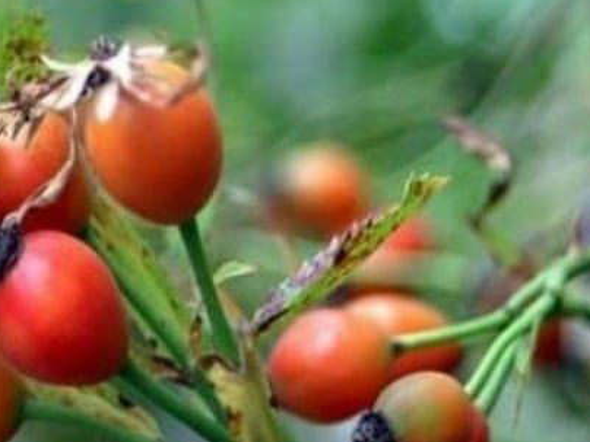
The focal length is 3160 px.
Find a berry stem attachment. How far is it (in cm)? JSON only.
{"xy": [209, 292], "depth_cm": 31.4}
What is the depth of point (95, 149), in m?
0.315
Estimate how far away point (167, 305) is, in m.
0.323
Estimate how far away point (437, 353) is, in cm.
36.2
